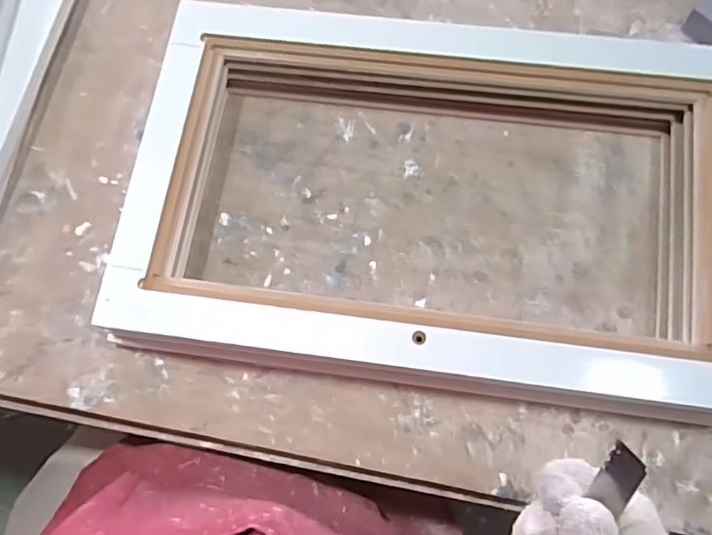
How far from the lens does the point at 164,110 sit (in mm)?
425

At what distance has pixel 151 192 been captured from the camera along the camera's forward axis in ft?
1.32

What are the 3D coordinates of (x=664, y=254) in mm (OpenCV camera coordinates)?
(219, -9, 399)

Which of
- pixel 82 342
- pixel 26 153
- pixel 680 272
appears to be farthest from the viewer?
pixel 26 153

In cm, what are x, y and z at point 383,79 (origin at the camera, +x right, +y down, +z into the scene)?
(2.3, -14.8, 46.4)

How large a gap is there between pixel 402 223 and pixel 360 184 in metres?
0.05

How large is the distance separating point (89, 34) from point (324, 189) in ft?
0.84

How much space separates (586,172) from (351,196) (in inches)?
7.15

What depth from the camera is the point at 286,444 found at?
0.39 metres

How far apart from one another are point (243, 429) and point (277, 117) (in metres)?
0.24

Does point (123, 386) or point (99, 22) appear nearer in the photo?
point (123, 386)

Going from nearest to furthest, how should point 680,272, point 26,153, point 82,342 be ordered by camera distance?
point 680,272, point 82,342, point 26,153

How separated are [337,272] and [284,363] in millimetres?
77

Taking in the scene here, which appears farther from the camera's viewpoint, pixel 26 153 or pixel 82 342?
pixel 26 153

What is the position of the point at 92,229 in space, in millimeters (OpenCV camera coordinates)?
(-203, -29, 454)

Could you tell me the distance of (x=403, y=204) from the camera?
17.34 inches

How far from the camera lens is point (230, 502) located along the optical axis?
0.35 metres

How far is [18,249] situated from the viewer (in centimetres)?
45.4

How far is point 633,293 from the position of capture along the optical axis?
0.40 metres

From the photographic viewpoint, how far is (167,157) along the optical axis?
0.41 m

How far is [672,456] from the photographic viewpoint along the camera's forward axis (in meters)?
0.36

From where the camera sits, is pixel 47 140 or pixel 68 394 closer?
pixel 68 394

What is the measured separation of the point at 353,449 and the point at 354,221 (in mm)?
168
